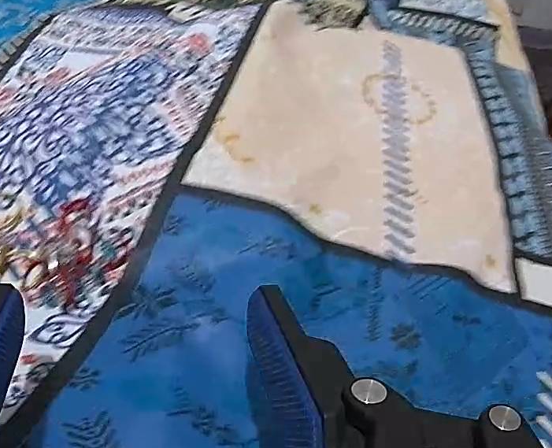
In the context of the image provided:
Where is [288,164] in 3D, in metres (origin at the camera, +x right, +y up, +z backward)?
(0.006, 0.028, -0.230)

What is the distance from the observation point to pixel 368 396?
0.085m

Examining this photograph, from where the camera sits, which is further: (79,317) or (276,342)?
(79,317)

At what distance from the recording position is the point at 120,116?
21.5 cm

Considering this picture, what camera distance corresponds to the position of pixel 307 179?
0.227m

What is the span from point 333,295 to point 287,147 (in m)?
0.086

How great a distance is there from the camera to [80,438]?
0.109 meters

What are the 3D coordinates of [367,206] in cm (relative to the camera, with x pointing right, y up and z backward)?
(4.4, 0.7, -22.9)

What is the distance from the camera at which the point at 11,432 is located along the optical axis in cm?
10.5

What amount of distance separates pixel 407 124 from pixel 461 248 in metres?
0.102

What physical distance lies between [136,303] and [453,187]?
0.582 ft

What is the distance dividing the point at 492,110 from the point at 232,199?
217 millimetres

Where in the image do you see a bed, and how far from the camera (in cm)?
[172,404], 12.8 cm

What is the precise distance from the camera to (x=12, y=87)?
0.913ft

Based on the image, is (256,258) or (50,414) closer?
(50,414)

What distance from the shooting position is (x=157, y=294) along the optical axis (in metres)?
0.162

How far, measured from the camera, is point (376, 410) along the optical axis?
0.265 feet

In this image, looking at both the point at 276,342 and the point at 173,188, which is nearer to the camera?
the point at 276,342
